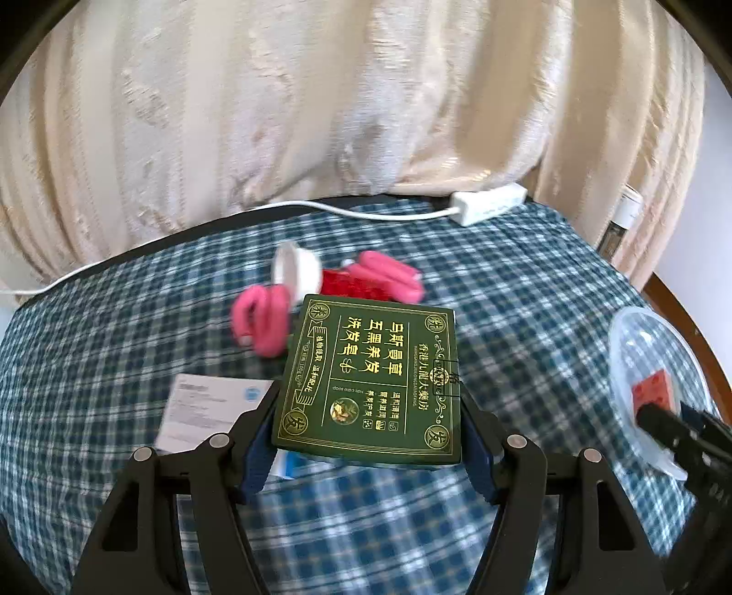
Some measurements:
### Does the dark green box @ (370, 375) have a width larger than 10 centimetres? (yes/no)
no

### Report the depth value at the white card @ (206, 407).
16.1 centimetres

### Which is closest to the camera between the checked tablecloth @ (525, 298) and the white cap @ (295, 268)?
the white cap

### Which of these is closer to the viewer: the dark green box @ (370, 375) or the power strip @ (487, 203)?
the dark green box

